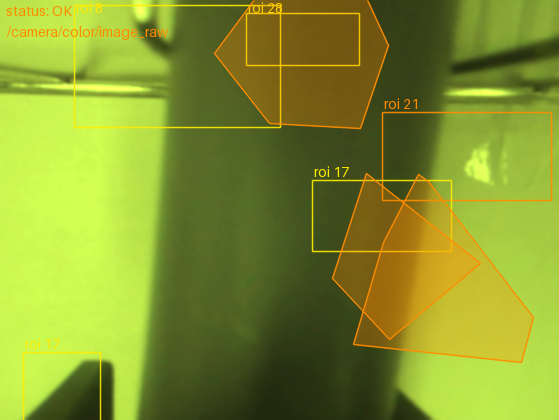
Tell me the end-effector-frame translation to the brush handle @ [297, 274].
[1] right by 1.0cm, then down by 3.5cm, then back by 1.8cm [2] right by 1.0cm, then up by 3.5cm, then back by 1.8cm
2
